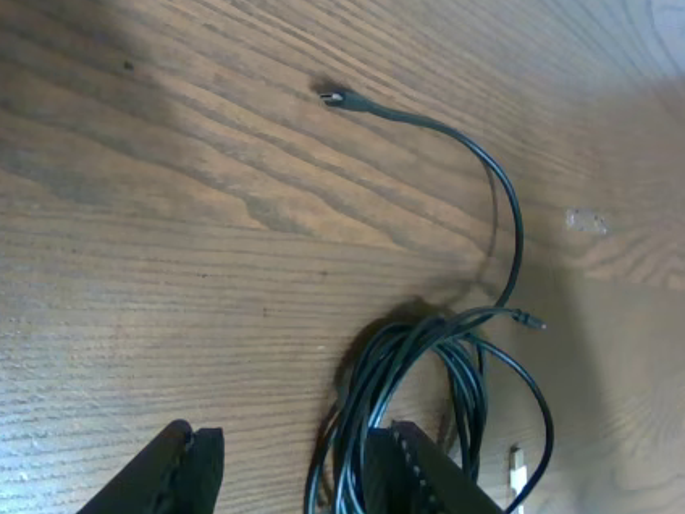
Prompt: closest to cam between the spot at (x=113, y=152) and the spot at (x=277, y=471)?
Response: The spot at (x=113, y=152)

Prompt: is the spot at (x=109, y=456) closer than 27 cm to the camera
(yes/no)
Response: Yes

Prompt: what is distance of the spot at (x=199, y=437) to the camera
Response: Roughly 8.1 cm

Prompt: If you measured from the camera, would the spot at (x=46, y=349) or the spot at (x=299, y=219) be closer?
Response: The spot at (x=46, y=349)

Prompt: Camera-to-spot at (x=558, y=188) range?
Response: Roughly 43.0 cm

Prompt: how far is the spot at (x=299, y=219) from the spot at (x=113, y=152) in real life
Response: Roughly 9.0 cm

